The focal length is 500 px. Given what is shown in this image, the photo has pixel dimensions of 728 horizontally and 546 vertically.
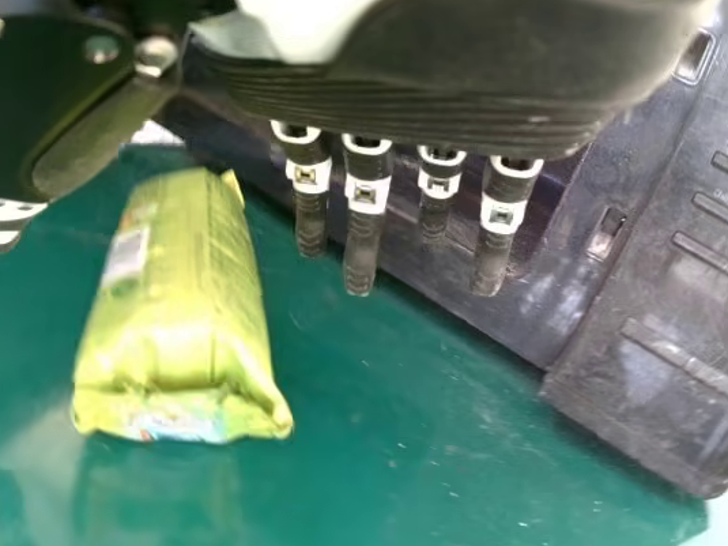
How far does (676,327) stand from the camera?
166mm

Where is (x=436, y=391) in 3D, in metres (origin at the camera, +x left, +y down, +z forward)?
(-0.029, 0.049, 0.201)

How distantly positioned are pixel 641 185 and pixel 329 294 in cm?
15.3

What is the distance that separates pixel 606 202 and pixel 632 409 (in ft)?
0.295

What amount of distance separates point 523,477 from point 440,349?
0.077 meters

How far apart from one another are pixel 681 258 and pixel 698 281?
11mm

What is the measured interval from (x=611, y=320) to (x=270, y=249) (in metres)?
0.171

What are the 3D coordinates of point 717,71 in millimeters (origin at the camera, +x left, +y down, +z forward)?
(-131, -74, 144)

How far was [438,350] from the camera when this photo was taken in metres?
0.228

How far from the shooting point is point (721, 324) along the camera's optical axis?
15.5cm

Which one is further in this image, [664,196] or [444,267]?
[444,267]

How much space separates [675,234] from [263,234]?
0.207 m

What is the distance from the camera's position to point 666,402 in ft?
0.556

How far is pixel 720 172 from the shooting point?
150 mm

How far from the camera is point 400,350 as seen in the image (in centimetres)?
21.9

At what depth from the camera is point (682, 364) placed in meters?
0.165

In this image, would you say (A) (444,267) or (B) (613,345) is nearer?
(B) (613,345)

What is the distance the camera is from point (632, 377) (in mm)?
177

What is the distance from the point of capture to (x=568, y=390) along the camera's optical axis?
0.632 feet

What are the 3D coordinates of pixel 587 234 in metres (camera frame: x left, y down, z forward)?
(-0.100, -0.016, 0.208)

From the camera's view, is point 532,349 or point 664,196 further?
point 532,349
